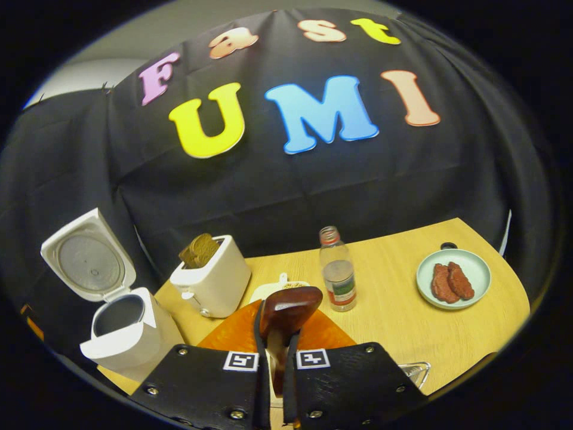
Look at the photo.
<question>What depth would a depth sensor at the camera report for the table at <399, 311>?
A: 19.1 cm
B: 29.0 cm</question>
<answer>B</answer>
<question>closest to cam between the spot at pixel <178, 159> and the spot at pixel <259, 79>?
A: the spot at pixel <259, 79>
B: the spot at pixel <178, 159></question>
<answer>A</answer>
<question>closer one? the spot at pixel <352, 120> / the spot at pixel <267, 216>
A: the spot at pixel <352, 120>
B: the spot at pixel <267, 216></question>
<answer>A</answer>
